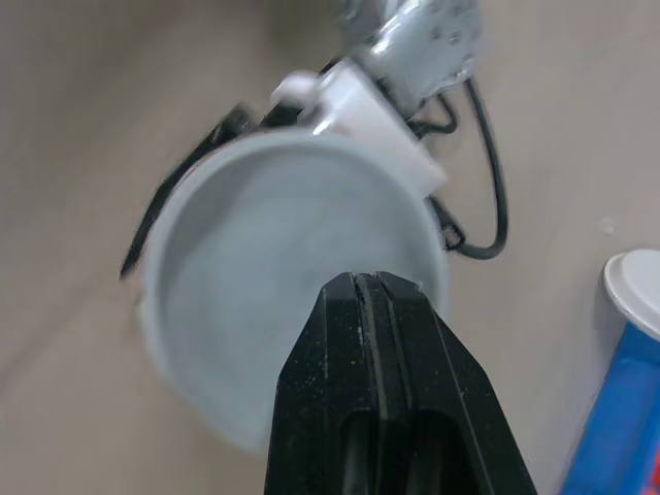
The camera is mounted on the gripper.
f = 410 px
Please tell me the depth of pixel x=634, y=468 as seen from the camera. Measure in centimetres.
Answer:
Approx. 30.4 cm.
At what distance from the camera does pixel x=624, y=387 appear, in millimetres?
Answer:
Approx. 351 mm.
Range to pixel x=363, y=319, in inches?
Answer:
Approx. 2.8 in.
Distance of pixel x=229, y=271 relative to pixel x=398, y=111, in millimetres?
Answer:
Approx. 116 mm.
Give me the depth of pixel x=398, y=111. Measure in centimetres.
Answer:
Approx. 18.0 cm.
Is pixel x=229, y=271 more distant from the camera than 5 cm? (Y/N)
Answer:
Y.
